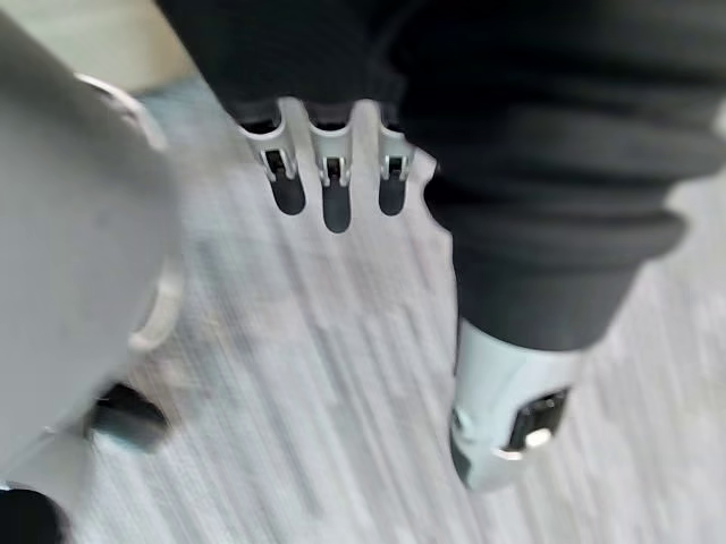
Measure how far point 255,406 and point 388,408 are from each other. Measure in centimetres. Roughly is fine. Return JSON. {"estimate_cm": 25}
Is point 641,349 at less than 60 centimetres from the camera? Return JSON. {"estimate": false}
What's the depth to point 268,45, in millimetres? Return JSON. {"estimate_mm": 72}
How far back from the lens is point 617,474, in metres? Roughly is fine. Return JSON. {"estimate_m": 0.91}
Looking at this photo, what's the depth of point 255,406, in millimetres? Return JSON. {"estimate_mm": 566}
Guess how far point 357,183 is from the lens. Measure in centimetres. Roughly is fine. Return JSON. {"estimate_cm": 64}
